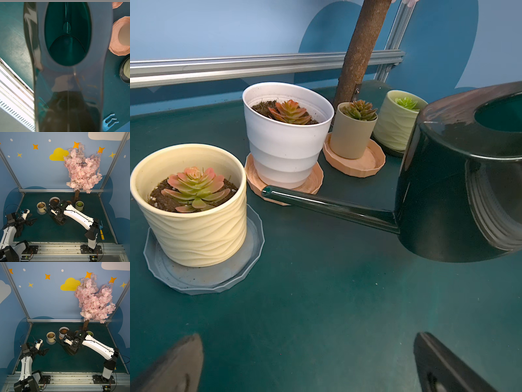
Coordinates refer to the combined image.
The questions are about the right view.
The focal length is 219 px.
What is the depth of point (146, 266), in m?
0.254
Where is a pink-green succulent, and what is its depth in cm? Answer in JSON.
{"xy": [196, 186], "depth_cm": 23.1}
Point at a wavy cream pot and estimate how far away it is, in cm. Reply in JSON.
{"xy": [199, 234], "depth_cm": 21.4}
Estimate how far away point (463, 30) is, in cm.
60.3
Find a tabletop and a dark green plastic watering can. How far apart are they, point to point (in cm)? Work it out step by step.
Tabletop: at (339, 305), depth ~ 27.0 cm
Dark green plastic watering can: at (492, 176), depth ~ 15.5 cm
Gap across the image ~ 16.1 cm
Depth gap = 27.0 - 15.5 = 11.5 cm
Distance = sqrt(gap across the image**2 + depth gap**2) = sqrt(16.1**2 + 11.5**2) = 19.8 cm
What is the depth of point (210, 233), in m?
0.217
